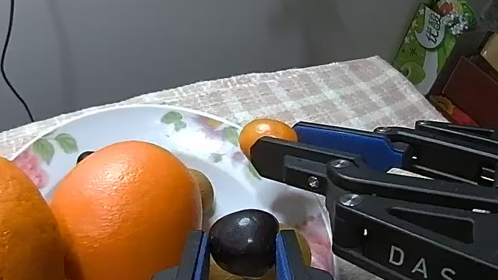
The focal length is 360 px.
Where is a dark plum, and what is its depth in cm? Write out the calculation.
Location: (242, 242)
Edges: (238, 276), (246, 210)
Span in pixels = sqrt((246 - 238)^2 + (276 - 210)^2) = 66 px
Physical span ≈ 2.3 cm
Depth = focal length * physical span / span in pixels = 360 * 2.3 / 66 = 12.5 cm
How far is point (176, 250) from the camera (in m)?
0.13
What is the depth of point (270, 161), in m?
0.16
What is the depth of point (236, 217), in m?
0.12
